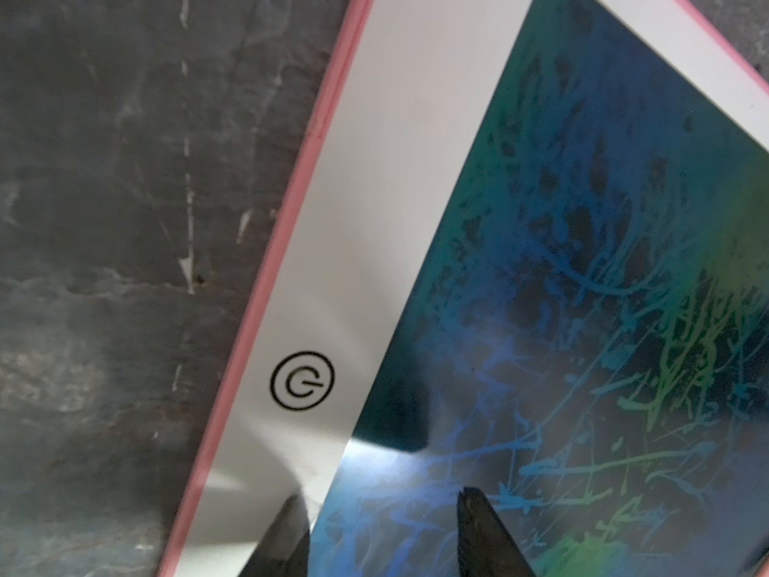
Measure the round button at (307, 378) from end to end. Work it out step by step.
Actual span ≈ 1.3 cm
Opposite edges: (272, 396), (331, 366)
Apparent span = √((331 - 272)² + (396 - 366)²) = 66 px
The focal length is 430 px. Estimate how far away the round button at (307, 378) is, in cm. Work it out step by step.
Distance = focal length × actual span / apparent span = 430 × 1.3 / 66 = 8.5 cm
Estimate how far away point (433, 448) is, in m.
0.105
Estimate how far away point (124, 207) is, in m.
0.069
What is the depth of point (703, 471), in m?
0.154
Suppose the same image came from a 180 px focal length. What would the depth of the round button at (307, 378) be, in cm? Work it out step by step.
Distance = focal length × actual span / apparent span = 180 × 1.3 / 66 = 3.5 cm
